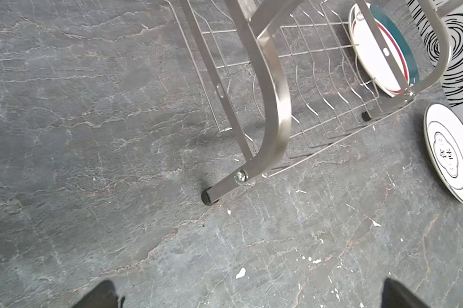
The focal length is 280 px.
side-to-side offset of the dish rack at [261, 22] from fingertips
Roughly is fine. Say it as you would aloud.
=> right seven millimetres
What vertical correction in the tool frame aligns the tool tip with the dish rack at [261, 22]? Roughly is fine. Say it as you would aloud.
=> up sixty-seven millimetres
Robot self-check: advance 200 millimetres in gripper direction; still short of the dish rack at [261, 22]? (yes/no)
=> no
